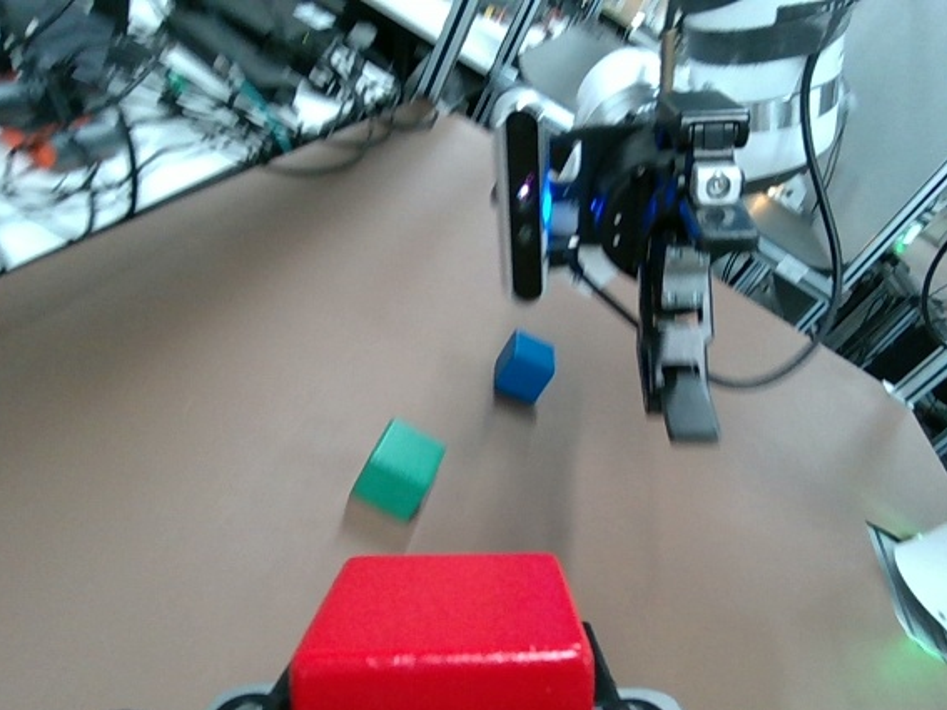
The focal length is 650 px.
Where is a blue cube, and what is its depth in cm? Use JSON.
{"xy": [523, 366], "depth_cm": 66.9}
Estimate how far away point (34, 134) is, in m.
0.61
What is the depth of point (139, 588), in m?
0.38
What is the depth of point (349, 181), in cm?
88.1
